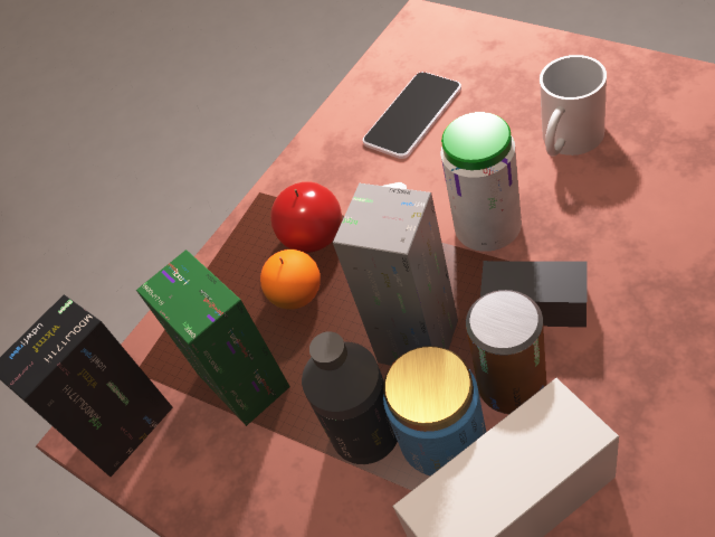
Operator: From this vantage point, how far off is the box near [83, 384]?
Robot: Somewhere near 0.768 m.
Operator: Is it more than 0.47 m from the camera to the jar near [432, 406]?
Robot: yes
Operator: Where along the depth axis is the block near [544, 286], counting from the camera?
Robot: It's 0.830 m away.
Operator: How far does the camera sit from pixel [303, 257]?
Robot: The camera is 0.904 m from pixel [303, 257].
